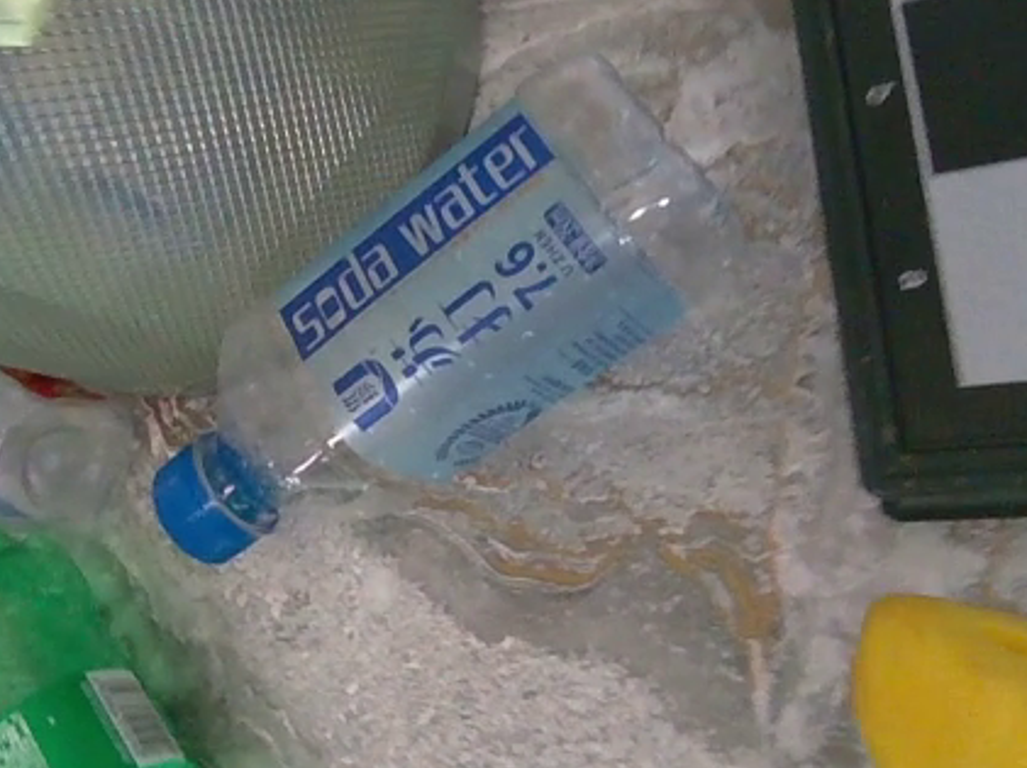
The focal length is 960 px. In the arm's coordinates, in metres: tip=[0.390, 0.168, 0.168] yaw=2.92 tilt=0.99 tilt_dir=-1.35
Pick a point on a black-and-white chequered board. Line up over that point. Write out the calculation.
Black-and-white chequered board: at (1008, 71)
Where the gripper would land: (754, 675)
Offset right in the picture ≈ 0.074 m
Offset up in the picture ≈ 0.103 m
Picture right, in the arm's axes = (cos(yaw), sin(yaw)) = (cos(2.92), sin(2.92)) = (-0.976, 0.220)
Picture up, in the arm's axes = (-sin(yaw), cos(yaw)) = (-0.220, -0.976)
Move = offset right × picture right + offset up × picture up = 0.074 × (-0.976, 0.220) + 0.103 × (-0.220, -0.976) = (-0.095, -0.084) m
Target = tip + move = (0.390, 0.168) + (-0.095, -0.084) = (0.295, 0.084) m
Length of the move = √((-0.095)² + (-0.084)²) = 0.127 m
Lined up already (within 0.02 m)? 0.127 ≥ 0.02, so no
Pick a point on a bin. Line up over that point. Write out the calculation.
Bin: at (10, 71)
Where the gripper would land: (754, 675)
Offset right in the picture ≈ -0.095 m
Offset up in the picture ≈ 0.115 m
Picture right, in the arm's axes = (cos(yaw), sin(yaw)) = (cos(2.92), sin(2.92)) = (-0.976, 0.220)
Picture up, in the arm's axes = (-sin(yaw), cos(yaw)) = (-0.220, -0.976)
Move = offset right × picture right + offset up × picture up = -0.095 × (-0.976, 0.220) + 0.115 × (-0.220, -0.976) = (0.067, -0.133) m
Target = tip + move = (0.390, 0.168) + (0.067, -0.133) = (0.457, 0.035) m
Length of the move = √(0.067² + (-0.133)²) = 0.149 m
Lined up already (within 0.02 m)? 0.149 ≥ 0.02, so no
